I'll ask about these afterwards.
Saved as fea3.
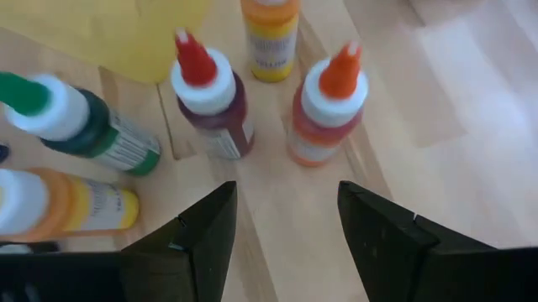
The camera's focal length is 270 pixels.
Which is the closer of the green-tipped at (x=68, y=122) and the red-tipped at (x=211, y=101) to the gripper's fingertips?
the red-tipped
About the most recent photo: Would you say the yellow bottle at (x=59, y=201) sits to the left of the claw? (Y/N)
Y
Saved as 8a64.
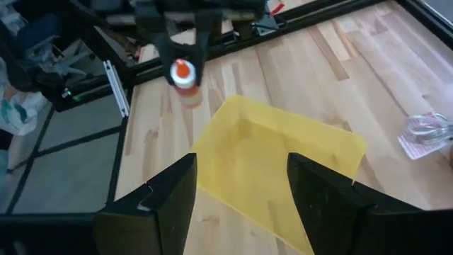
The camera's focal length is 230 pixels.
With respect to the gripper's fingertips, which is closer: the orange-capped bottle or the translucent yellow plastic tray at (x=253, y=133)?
the orange-capped bottle
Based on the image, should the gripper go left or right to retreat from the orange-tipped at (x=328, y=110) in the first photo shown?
left
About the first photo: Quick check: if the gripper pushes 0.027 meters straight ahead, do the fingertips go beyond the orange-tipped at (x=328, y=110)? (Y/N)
Y
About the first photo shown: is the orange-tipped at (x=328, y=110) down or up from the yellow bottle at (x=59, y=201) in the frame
up
